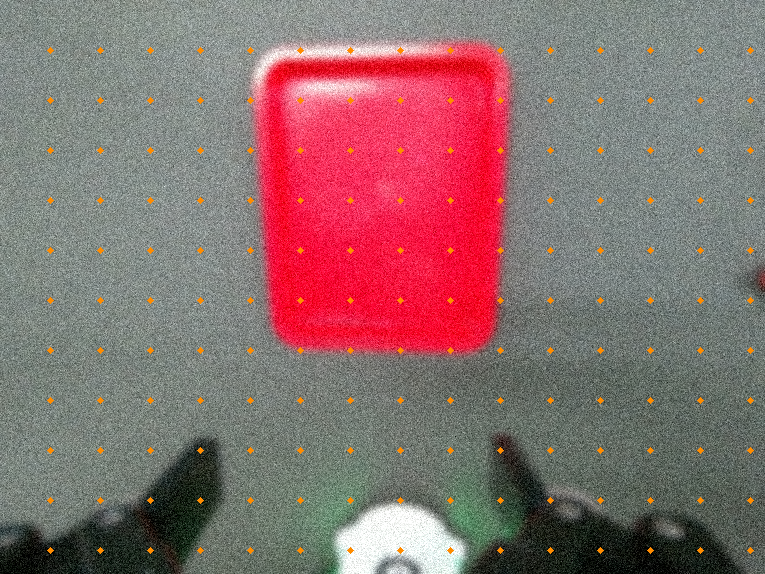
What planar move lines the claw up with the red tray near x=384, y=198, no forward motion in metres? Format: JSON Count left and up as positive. {"left_m": -0.007, "up_m": 0.137}
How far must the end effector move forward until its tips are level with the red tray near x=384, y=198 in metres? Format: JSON {"value_m": 0.382}
